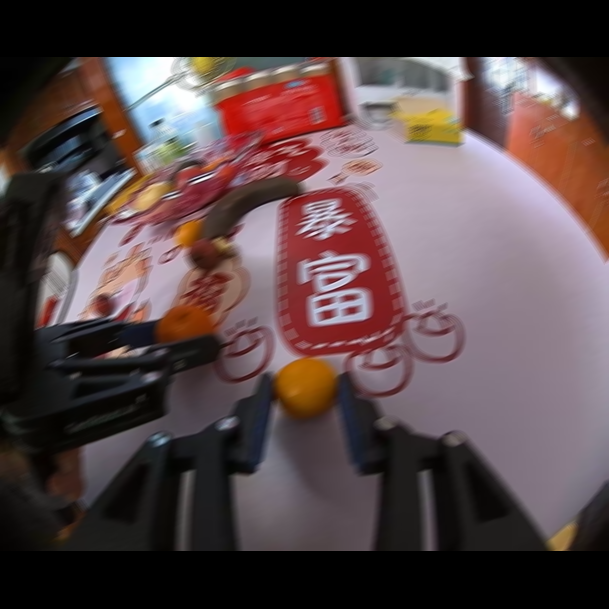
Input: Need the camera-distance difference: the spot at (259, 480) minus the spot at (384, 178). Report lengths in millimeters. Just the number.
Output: -134
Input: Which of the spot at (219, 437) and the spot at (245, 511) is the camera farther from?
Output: spot at (245, 511)
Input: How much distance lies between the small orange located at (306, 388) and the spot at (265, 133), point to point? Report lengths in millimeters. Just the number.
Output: 550
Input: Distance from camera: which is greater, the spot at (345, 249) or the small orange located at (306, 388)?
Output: spot at (345, 249)
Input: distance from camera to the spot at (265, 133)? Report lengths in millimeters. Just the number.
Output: 400
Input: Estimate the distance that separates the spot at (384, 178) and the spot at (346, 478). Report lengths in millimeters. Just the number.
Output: 313
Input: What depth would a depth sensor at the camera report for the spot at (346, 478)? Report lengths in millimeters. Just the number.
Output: 105
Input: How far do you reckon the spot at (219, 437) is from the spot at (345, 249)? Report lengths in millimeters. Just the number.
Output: 171
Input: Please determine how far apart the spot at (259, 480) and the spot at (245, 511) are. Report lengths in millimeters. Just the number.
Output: 24
